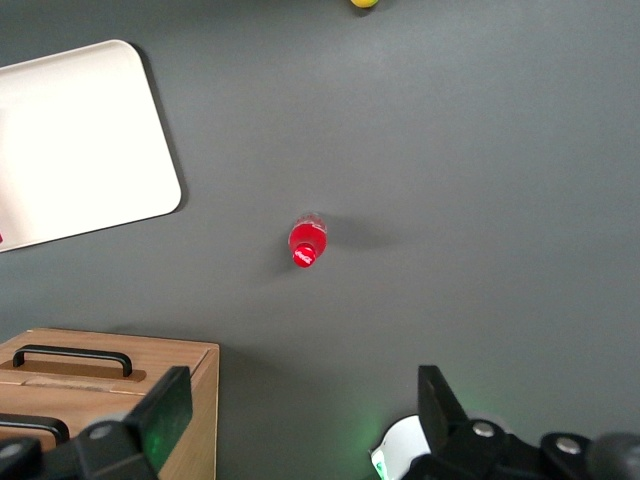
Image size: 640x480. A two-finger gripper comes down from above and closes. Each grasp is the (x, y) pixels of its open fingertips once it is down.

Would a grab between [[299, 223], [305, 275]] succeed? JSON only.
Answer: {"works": true}

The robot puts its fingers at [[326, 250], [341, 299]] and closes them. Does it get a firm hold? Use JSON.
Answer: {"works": false, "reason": "misses"}

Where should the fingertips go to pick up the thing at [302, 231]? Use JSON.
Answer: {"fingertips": [[295, 222], [321, 271]]}

